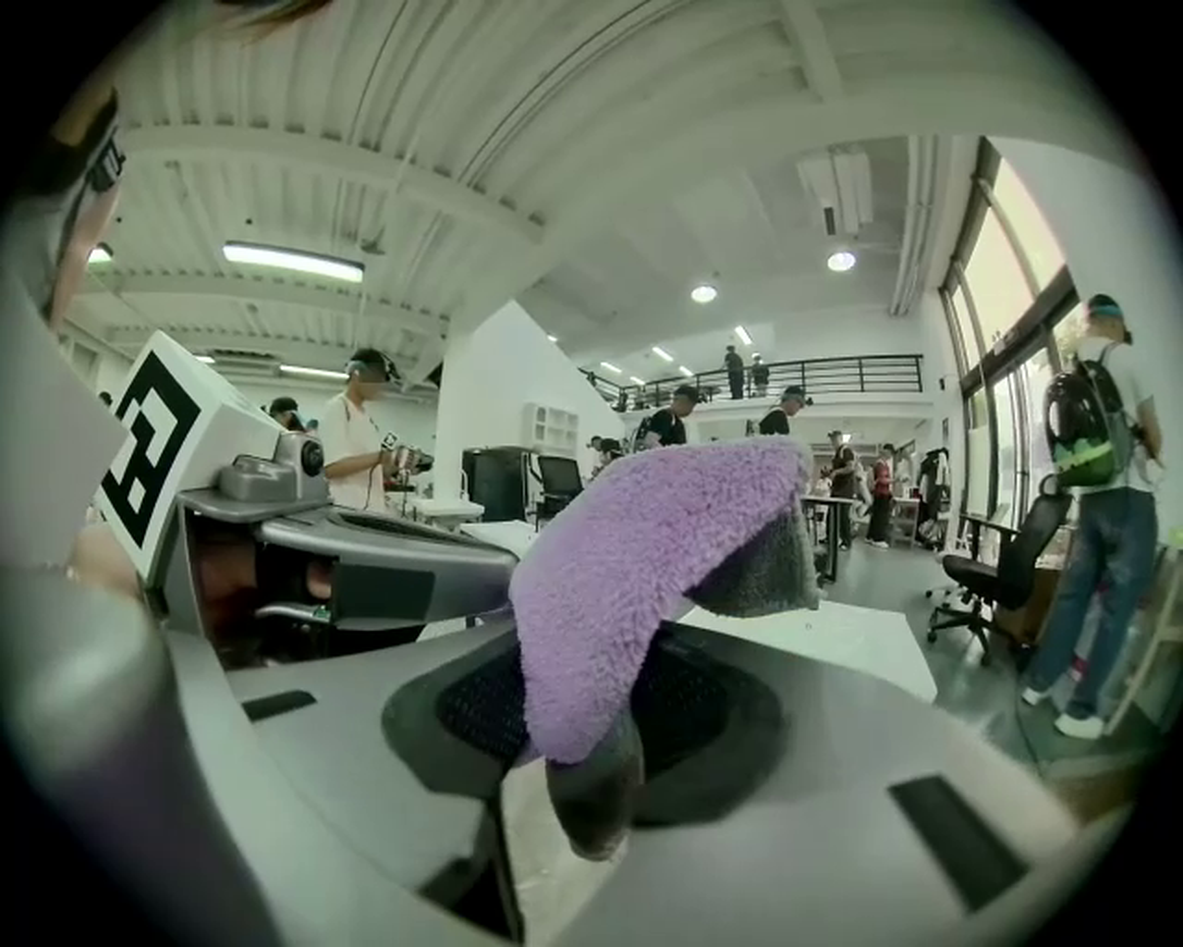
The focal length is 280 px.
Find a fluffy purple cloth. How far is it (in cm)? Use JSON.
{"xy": [594, 590], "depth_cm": 6.9}
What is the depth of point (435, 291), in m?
2.203
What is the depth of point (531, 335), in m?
3.939
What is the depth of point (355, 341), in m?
2.937
